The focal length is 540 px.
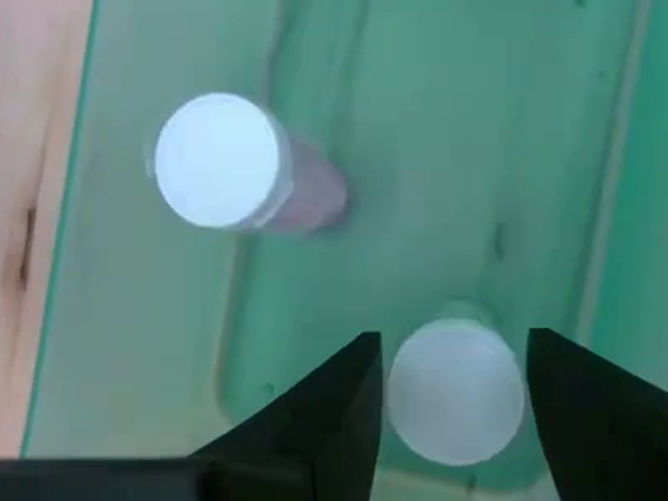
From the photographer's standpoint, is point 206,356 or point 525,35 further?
point 206,356

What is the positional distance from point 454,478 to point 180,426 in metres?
0.090

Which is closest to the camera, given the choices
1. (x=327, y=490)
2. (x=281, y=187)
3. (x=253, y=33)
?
(x=327, y=490)

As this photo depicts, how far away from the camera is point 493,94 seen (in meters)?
0.156

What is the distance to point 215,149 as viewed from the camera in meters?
0.107

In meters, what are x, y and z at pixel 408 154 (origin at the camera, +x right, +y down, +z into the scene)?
(0.023, -0.030, 0.163)

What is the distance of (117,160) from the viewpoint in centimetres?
18.7

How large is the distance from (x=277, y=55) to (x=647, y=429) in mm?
151

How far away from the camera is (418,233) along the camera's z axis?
162mm

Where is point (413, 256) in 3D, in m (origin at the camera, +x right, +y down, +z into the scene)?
(0.025, 0.002, 0.162)

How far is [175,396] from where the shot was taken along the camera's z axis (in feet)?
0.593

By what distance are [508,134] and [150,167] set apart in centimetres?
11.5

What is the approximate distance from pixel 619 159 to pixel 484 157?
0.129 ft

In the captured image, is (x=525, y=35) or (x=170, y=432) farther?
(x=170, y=432)

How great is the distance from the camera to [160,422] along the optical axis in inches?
7.17

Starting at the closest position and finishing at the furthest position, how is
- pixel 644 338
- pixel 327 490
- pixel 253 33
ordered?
pixel 327 490 → pixel 644 338 → pixel 253 33

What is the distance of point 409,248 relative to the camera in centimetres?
16.2

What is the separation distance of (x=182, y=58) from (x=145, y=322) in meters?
0.087

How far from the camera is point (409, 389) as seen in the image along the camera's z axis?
0.092 metres

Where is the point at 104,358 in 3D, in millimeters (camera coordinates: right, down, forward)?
(-75, 36, 188)

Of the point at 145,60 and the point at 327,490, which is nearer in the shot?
the point at 327,490

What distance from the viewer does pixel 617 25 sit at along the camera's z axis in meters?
0.148
